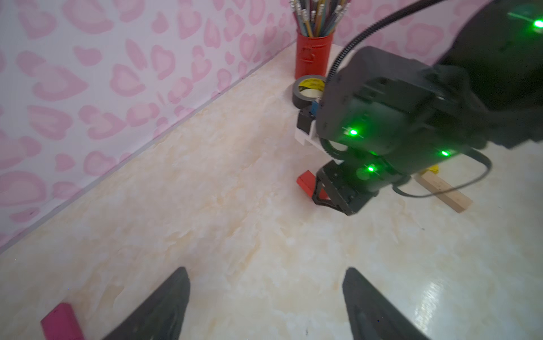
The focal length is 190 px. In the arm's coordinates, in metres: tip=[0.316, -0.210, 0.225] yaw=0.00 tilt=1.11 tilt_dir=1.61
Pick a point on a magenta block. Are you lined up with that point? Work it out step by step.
Magenta block: pixel (60, 322)
Spot straight below the gripper: (277, 304)
Offset right in the picture ≈ -0.308 m
Offset up in the picture ≈ -0.020 m
Picture right, in the arm's axes = (cos(yaw), sin(yaw)) = (cos(0.00), sin(0.00)) = (1.000, 0.000)
Picture up, in the arm's axes = (-sin(yaw), cos(yaw)) = (0.000, 1.000)
Move = offset right × picture right + offset up × picture up = -0.308 × (1.000, 0.000) + (-0.020) × (0.000, 1.000) = (-0.308, -0.020) m
New position = tip + move = (0.316, -0.210) + (-0.308, -0.020) = (0.008, -0.230) m
Distance to move = √((-0.308)² + (-0.020)²) = 0.309 m
Lined up (within 0.02 m)? 0.309 ≥ 0.02, so no
